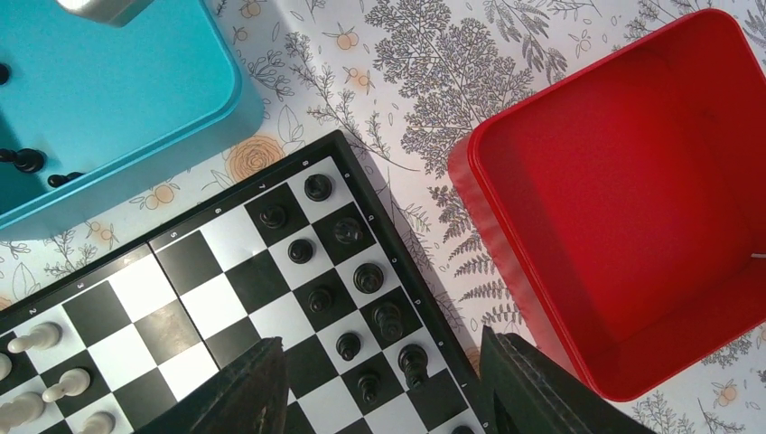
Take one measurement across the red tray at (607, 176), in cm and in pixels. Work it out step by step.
Real size ≈ 19.8 cm
Opposite edges: (579, 72), (722, 345)
Size in pixels = sqrt((722 - 579)^2 + (345 - 72)^2) = 308 px
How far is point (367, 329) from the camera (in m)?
0.25
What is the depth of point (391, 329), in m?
0.25
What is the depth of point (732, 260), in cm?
28.6
